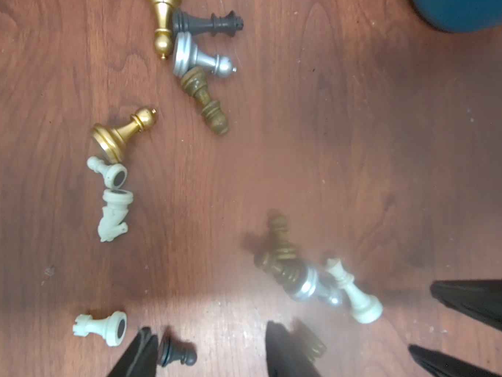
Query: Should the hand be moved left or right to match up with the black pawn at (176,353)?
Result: left
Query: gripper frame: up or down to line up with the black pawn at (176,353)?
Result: down
